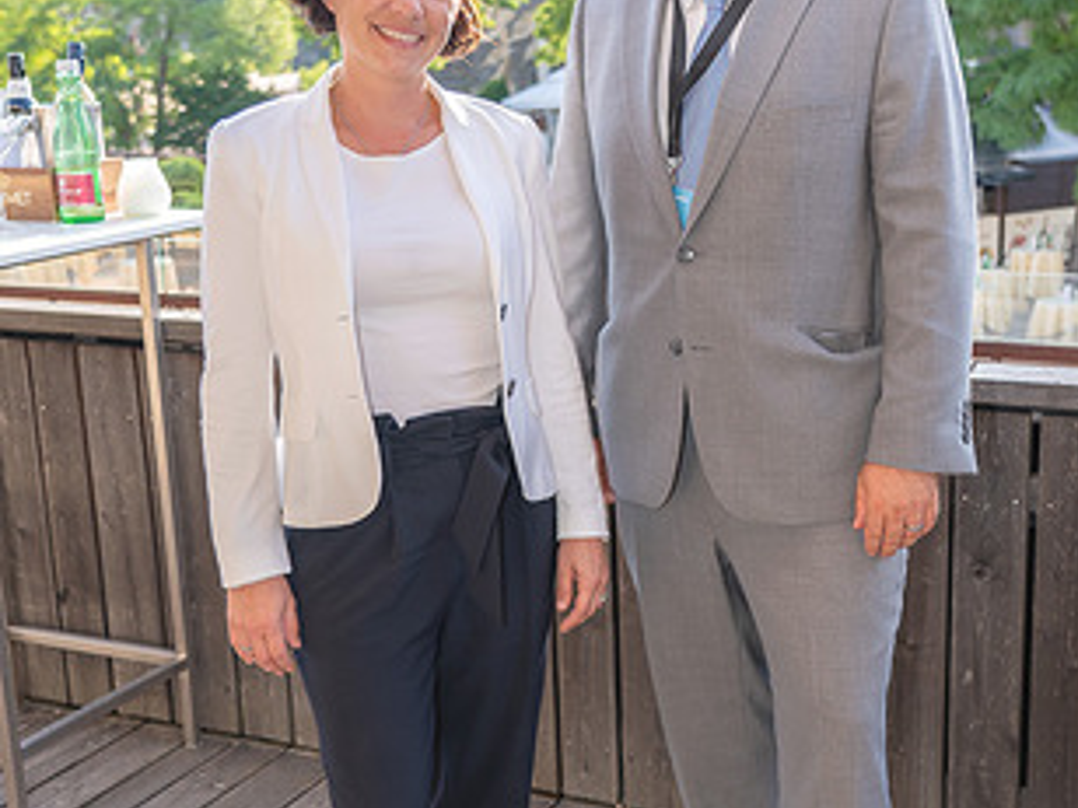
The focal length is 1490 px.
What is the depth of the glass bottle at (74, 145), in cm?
280.0
